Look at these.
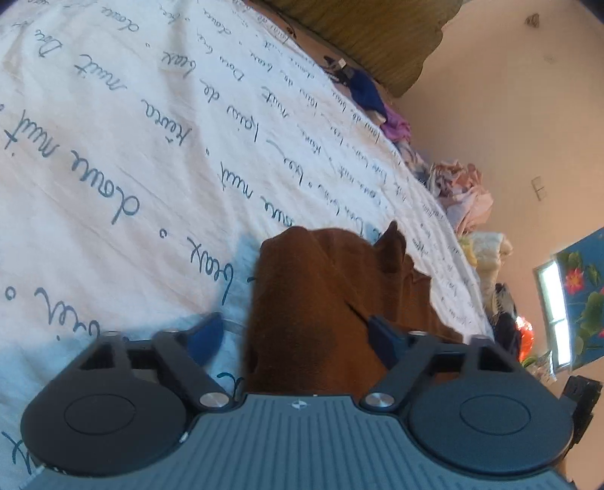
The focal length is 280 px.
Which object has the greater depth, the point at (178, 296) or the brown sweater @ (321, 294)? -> The brown sweater @ (321, 294)
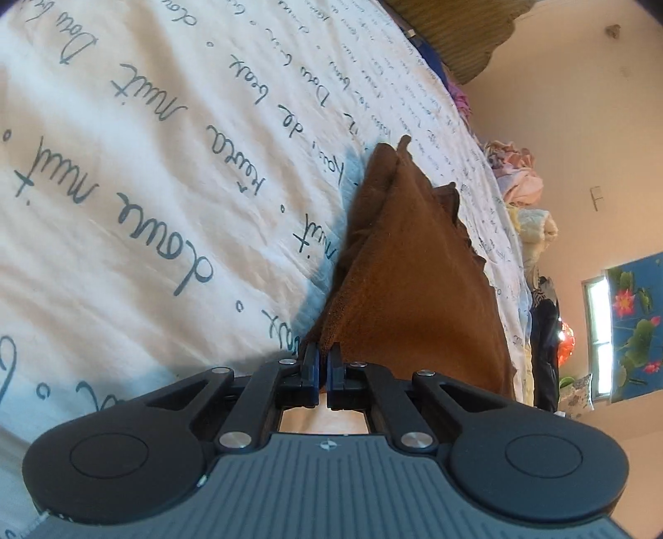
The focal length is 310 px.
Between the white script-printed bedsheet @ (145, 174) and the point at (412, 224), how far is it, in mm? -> 184mm
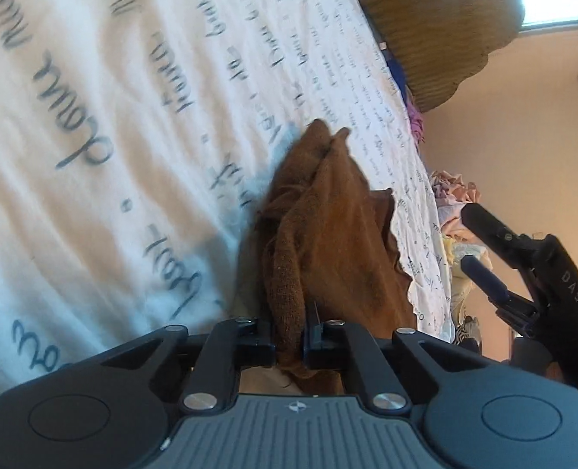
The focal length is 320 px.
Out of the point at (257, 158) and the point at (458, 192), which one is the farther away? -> The point at (458, 192)
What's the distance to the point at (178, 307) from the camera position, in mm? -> 124mm
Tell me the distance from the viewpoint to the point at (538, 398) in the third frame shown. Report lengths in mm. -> 49mm
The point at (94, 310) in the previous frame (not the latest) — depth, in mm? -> 83mm
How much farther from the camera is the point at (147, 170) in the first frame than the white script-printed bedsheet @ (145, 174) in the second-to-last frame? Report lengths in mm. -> 32mm
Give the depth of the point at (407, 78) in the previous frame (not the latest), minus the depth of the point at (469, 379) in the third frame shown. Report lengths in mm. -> 380mm
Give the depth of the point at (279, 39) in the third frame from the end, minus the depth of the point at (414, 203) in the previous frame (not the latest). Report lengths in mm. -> 108mm
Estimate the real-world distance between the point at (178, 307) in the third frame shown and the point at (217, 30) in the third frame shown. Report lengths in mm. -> 162mm
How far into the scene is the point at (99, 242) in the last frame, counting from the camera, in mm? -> 96mm
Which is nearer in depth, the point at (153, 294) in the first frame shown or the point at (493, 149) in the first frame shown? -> The point at (153, 294) in the first frame shown
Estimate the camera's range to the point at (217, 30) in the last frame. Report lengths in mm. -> 167mm
